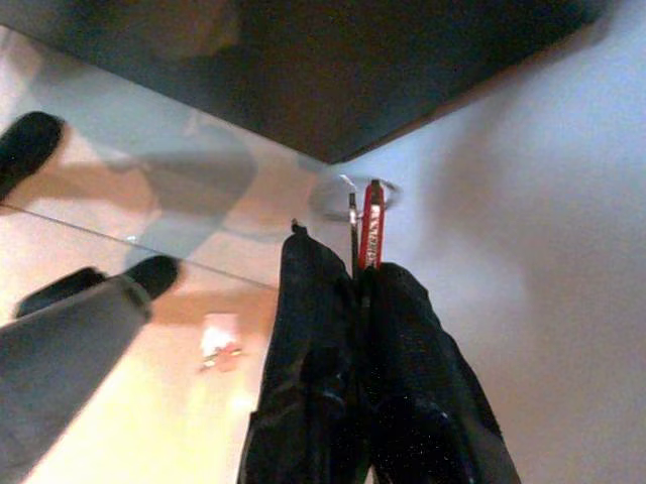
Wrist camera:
<question>Depth of the keys at (369, 233) from the viewer in centimeters? Answer in a sentence.</question>
<answer>The depth is 9.1 cm.</answer>
<question>farther from camera: the shiny tiled floor at (122, 262) or the spot at pixel (287, 295)? Answer in a sentence.</question>
<answer>The shiny tiled floor at (122, 262) is more distant.</answer>
<question>In three-dimensional space, how far apart are the keys at (369, 233) and the shiny tiled floor at (122, 262) in centimeters? Answer in a sentence.</question>
<answer>It's about 64.6 cm.</answer>
<question>The spot at pixel (188, 372) is it farther from camera than the spot at pixel (302, 314)? True or false?</question>
<answer>True.</answer>
<question>Give the depth of the spot at pixel (146, 116) relative to the camera. [centimeters] Answer in a sentence.</question>
<answer>I'd say 64.6 cm.</answer>
<question>Who's closer to the camera, the spot at pixel (475, 146) or the spot at pixel (614, 57)? Answer in a sentence.</question>
<answer>The spot at pixel (614, 57) is the nearer one.</answer>
<question>what is distance of the spot at pixel (280, 190) to the camera
[centimeters] Tell me briefly.</question>
<answer>Looks like 71.2 cm.</answer>
